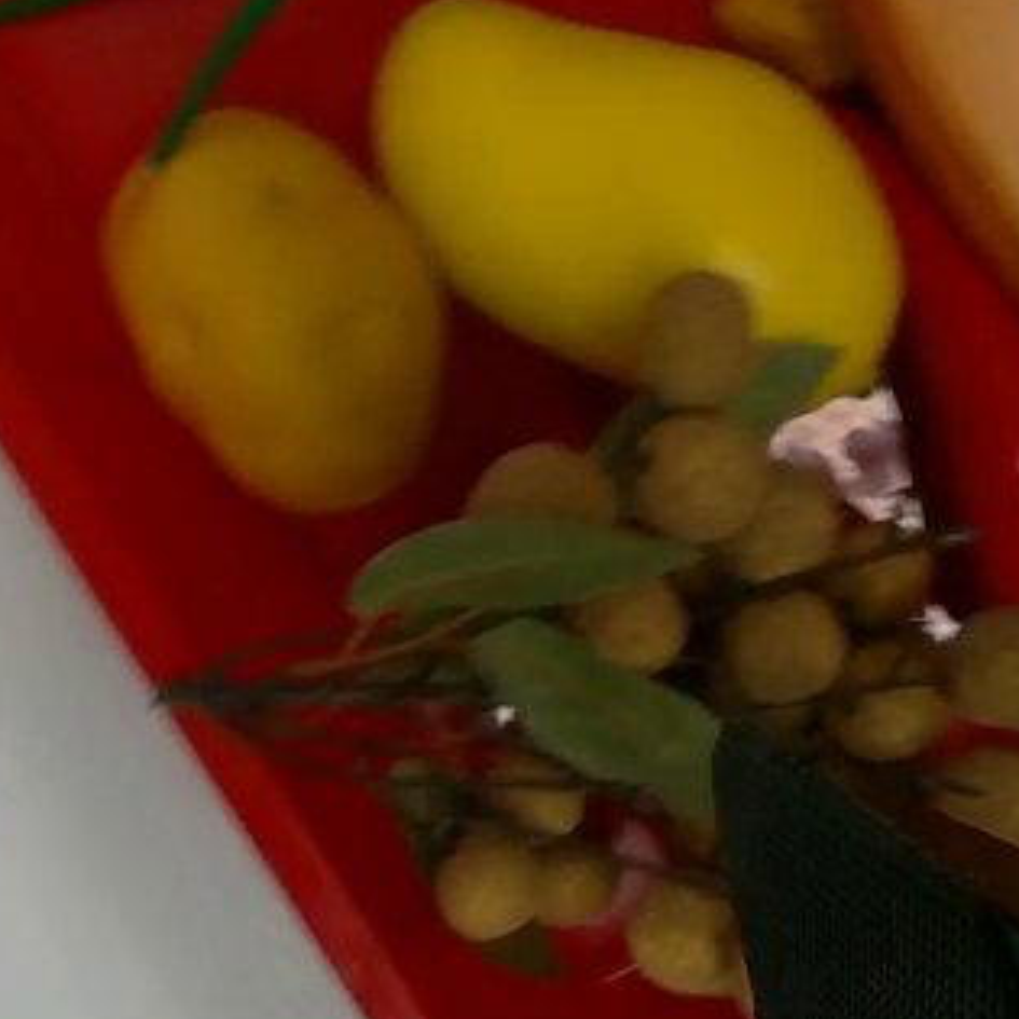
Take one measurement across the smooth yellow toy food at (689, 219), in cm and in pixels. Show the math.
Real size ~ 11.5 cm
Opposite edges: (375, 147), (902, 269)
Size in the image = sqrt((902 - 375)**2 + (269 - 147)**2) = 541 px
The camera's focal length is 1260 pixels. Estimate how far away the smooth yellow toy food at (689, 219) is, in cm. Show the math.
Depth = focal length * real size / size in the image = 1260 * 11.5 / 541 = 26.8 cm
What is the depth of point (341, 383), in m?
0.280
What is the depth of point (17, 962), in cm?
37.5
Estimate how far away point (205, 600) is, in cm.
28.2
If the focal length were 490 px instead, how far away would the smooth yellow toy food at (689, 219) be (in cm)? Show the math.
Depth = focal length * real size / size in the image = 490 * 11.5 / 541 = 10.4 cm
